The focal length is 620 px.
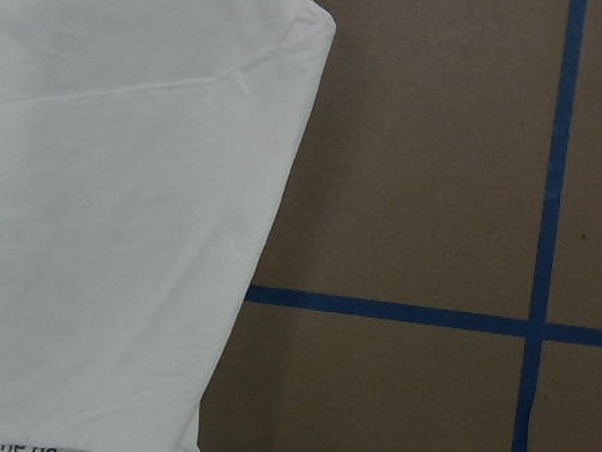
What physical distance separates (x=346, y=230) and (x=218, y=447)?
0.467 ft

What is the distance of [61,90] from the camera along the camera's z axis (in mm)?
353

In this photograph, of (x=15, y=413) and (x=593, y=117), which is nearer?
(x=15, y=413)

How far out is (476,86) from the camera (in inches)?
14.35

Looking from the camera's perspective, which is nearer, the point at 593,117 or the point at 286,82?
the point at 286,82

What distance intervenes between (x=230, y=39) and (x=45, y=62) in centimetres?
10.5

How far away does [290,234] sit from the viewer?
35.5 cm

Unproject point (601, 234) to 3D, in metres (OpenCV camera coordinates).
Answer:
(0.174, 0.005, 0.360)

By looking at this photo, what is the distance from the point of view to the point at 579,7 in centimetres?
37.0

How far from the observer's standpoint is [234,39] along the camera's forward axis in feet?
1.171

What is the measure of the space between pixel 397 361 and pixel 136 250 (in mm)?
159

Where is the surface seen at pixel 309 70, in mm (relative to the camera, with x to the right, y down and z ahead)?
(5, -82, 336)

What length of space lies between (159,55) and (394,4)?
13.8 centimetres

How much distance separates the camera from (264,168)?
338mm

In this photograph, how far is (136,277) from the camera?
34.1 cm

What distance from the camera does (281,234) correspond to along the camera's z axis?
13.97 inches

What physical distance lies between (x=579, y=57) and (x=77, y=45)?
0.947 ft

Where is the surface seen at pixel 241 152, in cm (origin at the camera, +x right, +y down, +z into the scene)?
(-3.3, -4.0, 34.3)

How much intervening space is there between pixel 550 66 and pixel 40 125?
293mm

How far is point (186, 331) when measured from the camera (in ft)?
1.076

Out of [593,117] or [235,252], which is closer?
[235,252]
